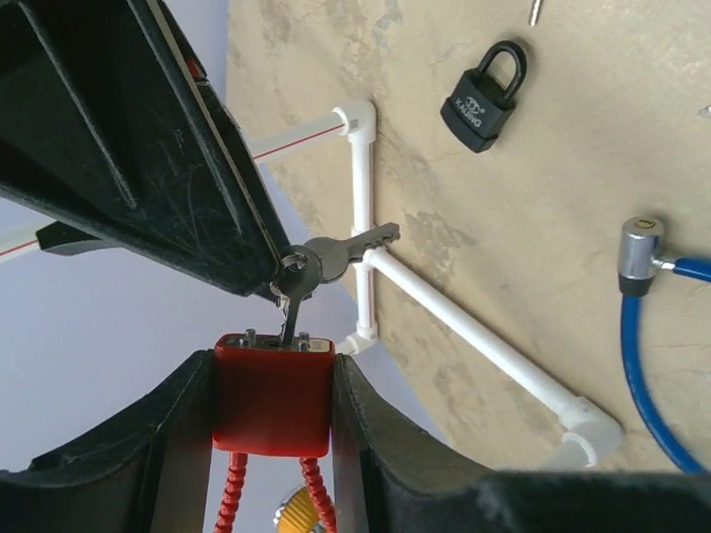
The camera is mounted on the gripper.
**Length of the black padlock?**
86 mm

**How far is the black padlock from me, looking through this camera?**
415 mm

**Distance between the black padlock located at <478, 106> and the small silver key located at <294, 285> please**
349 mm

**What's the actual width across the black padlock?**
50 mm

